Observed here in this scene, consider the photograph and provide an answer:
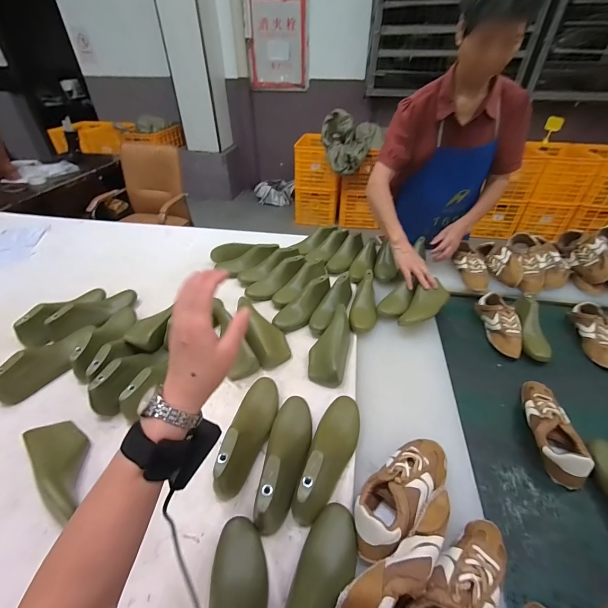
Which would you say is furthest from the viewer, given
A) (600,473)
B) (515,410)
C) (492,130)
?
(492,130)

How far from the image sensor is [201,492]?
0.556m

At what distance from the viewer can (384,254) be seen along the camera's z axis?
1.123 m

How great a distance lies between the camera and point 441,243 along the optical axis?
1.047m

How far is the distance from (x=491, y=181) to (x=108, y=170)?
7.837 ft

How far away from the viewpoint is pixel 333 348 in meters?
0.760

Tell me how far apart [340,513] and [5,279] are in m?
1.405

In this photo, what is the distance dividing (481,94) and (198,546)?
1321 millimetres

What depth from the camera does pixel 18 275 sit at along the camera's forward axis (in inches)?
45.63

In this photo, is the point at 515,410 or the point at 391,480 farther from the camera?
the point at 515,410

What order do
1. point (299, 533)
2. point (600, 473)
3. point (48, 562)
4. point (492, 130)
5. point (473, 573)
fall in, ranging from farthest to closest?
1. point (492, 130)
2. point (600, 473)
3. point (299, 533)
4. point (473, 573)
5. point (48, 562)

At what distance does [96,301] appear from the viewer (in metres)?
0.890

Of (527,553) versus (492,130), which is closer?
(527,553)

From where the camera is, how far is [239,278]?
104.7 cm

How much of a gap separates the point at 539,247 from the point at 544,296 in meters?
0.172

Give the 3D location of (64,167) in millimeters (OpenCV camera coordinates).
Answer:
(-1637, -934, 2115)

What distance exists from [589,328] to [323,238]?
2.878 feet

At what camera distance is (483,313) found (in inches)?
38.28

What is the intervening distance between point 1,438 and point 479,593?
0.899 metres

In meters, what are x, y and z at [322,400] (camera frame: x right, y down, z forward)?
(0.042, 0.217, 0.698)

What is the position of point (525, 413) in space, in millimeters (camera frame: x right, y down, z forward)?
(499, 247, 695)

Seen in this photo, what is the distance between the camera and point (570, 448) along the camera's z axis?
0.634m
